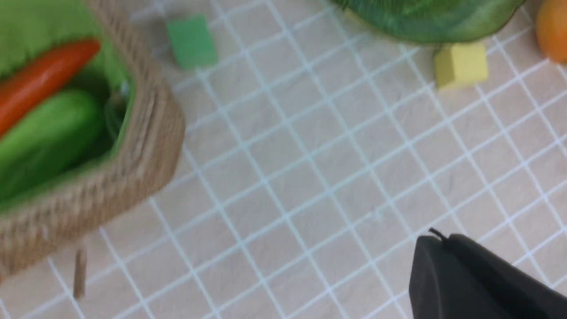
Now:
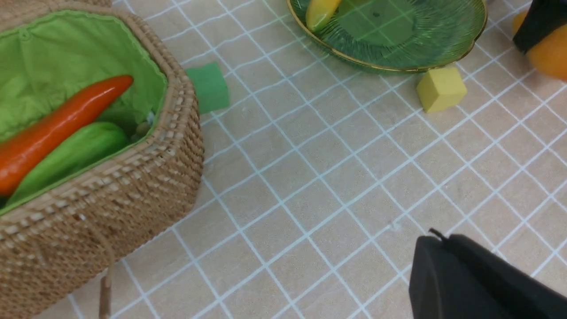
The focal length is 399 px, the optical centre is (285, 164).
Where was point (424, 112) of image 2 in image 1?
[436, 88]
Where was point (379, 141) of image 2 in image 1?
[379, 120]
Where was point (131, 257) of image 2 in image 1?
[108, 225]
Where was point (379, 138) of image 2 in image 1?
[380, 116]
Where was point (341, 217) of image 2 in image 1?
[324, 201]
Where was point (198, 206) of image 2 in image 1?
[177, 177]
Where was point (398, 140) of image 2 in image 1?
[399, 120]
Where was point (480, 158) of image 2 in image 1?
[483, 148]
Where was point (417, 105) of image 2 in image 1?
[430, 78]
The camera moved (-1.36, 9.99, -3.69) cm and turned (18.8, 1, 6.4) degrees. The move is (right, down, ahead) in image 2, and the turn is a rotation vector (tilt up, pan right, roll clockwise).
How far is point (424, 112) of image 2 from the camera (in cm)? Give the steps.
In image 1: (436, 88)
Lens distortion: small
Corrected for the turn = (436, 88) rotated by (-18.8, -1, -6.4) degrees = (424, 204)
Disparity in y = 204 - 112 = 92 px
Pixels from centre = 204 - 164 = 40 px
Depth = (focal length * move down - pixels from centre * move ahead) / disparity = (399 * 9.99 - 40 * (-3.69)) / 92 = (3986.01 - (-147.6)) / 92 = 4133.61 / 92 = 44.9 cm
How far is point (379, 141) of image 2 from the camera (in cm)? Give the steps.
In image 1: (379, 120)
Lens distortion: small
Corrected for the turn = (379, 120) rotated by (-18.8, -1, -6.4) degrees = (375, 242)
Disparity in y = 242 - 141 = 101 px
Pixels from centre = 242 - 164 = 78 px
Depth = (focal length * move down - pixels from centre * move ahead) / disparity = (399 * 9.99 - 78 * (-3.69)) / 101 = (3986.01 - (-287.82)) / 101 = 4273.83 / 101 = 42.3 cm
